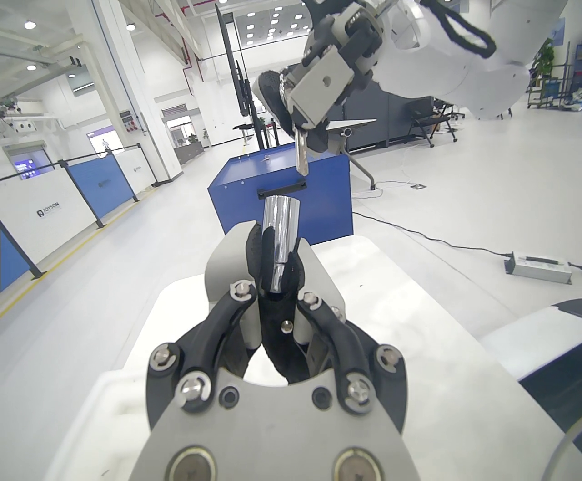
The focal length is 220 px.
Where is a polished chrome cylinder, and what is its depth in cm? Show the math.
Location: (282, 209)
Opposite edges: (274, 292), (282, 196)
Apparent size = sqrt((282 - 274)^2 + (292 - 196)^2) = 96 px
True size: about 5.3 cm
Depth = focal length * true size / apparent size = 220 * 5.3 / 96 = 12.1 cm
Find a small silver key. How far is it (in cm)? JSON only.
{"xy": [302, 166], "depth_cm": 12.9}
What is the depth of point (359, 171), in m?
3.22
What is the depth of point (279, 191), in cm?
60.3
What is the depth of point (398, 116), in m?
3.88
